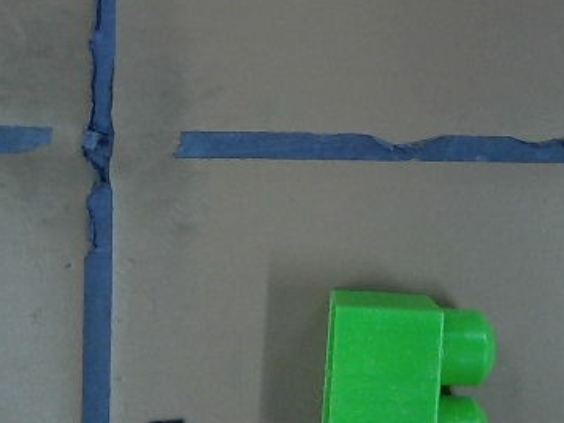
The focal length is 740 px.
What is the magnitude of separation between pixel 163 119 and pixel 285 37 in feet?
0.18

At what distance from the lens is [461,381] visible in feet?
0.85

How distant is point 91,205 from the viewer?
28.1 cm

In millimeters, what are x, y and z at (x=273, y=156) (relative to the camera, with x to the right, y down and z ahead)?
(-3, -21, 278)

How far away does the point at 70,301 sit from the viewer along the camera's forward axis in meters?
0.28

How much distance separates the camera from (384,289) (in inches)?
11.06

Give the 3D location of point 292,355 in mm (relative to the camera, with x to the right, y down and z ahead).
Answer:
(4, 54, 283)

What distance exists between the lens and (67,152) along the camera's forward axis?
0.28 m

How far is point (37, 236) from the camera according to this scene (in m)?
0.28

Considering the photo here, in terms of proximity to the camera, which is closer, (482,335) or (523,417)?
(482,335)

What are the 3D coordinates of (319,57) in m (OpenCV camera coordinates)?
(0.014, -0.058, 0.275)

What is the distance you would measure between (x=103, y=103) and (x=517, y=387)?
190 millimetres

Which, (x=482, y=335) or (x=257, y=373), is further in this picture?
(x=257, y=373)

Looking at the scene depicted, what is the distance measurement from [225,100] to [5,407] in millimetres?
140

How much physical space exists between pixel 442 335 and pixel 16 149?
0.17 meters

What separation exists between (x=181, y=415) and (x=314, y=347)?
0.182 ft

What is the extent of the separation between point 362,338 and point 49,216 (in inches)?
4.87

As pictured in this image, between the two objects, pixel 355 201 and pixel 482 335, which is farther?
pixel 355 201

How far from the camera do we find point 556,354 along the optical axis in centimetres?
28.1

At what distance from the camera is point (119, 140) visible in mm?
279

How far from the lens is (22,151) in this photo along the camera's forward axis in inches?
11.04
